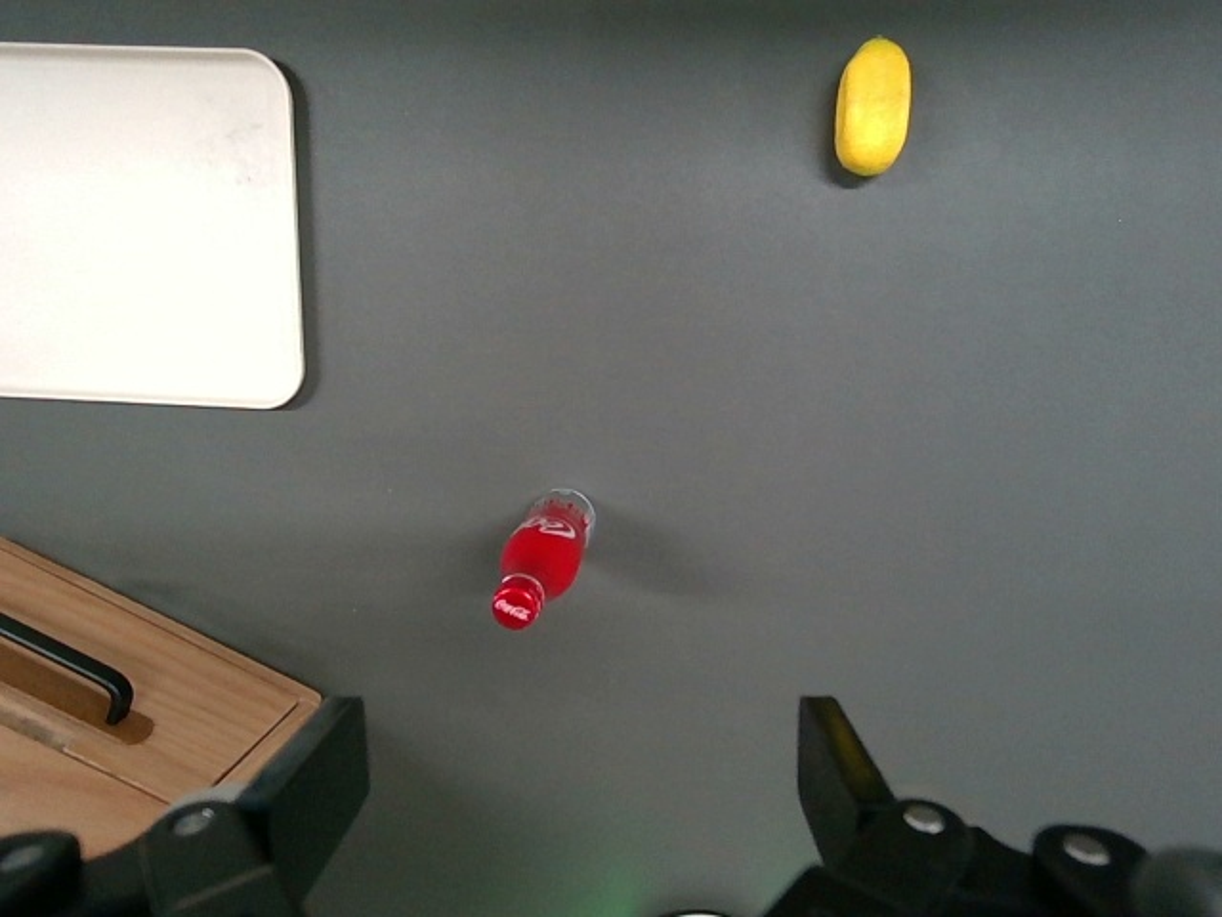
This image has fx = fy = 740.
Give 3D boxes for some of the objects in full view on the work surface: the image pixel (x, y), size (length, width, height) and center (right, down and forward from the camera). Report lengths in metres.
red coca-cola bottle: [543, 556], [0.049, 0.037, 0.188], [-0.043, 0.060, 0.513] m

